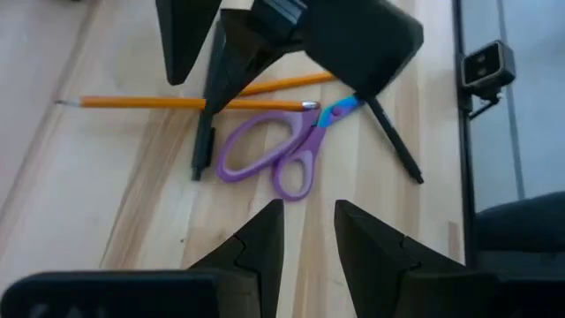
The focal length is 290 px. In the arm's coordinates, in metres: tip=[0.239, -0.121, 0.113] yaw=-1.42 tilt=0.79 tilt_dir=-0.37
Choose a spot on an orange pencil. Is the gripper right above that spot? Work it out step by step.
Orange pencil: pixel (151, 102)
Where the gripper would land: (229, 232)
Error right in the picture ≈ -0.063 m
Error up in the picture ≈ 0.078 m
Picture right, in the arm's axes = (cos(yaw), sin(yaw)) = (cos(-1.42), sin(-1.42)) = (0.150, -0.989)
Picture up, in the arm's axes = (-sin(yaw), cos(yaw)) = (0.989, 0.150)
Move = error right × picture right + error up × picture up = -0.063 × (0.150, -0.989) + 0.078 × (0.989, 0.150) = (0.068, 0.074) m
Goal = tip + move = (0.239, -0.121) + (0.068, 0.074) = (0.307, -0.047) m
Length of the move = √(0.068² + 0.074²) = 0.100 m
Lined up (within 0.02 m)? 0.100 ≥ 0.02, so no
